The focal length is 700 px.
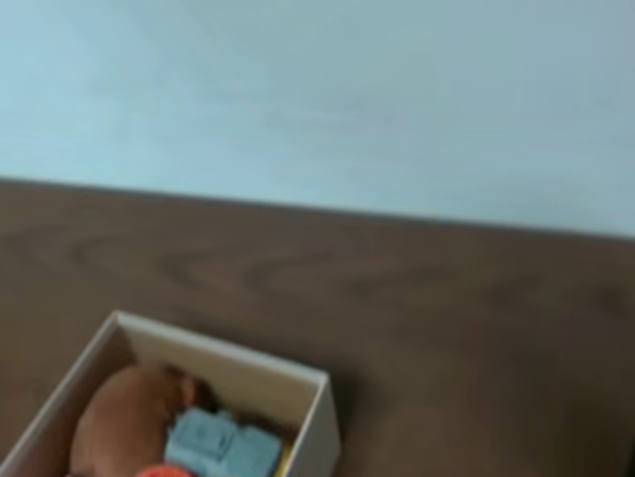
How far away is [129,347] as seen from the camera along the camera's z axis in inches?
22.39

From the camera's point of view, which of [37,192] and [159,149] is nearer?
[159,149]

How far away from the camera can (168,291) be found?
70.3 cm

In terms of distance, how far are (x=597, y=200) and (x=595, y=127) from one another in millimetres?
87

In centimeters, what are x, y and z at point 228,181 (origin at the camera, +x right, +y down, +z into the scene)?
(-9.8, -6.3, 76.1)

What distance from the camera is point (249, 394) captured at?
0.553m

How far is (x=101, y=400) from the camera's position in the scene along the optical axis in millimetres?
513

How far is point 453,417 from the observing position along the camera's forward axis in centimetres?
57.2

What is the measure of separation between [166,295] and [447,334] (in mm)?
279

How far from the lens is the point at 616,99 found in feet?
1.904

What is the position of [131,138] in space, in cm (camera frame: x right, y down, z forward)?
(-20.2, -10.9, 74.9)

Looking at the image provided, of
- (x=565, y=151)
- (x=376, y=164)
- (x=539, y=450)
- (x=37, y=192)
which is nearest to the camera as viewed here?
(x=539, y=450)

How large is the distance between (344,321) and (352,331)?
0.015 meters

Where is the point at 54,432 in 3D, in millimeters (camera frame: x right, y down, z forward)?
(-192, 141, 504)

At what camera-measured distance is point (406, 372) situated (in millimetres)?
608

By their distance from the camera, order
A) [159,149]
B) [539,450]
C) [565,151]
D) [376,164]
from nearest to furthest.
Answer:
[539,450] → [565,151] → [376,164] → [159,149]

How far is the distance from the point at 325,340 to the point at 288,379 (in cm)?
13.4

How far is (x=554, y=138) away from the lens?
622 mm

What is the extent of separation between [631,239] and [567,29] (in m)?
0.245

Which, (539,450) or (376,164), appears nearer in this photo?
(539,450)

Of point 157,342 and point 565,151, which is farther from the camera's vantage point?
point 565,151

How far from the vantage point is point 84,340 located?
0.670 m

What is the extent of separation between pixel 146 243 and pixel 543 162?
416mm
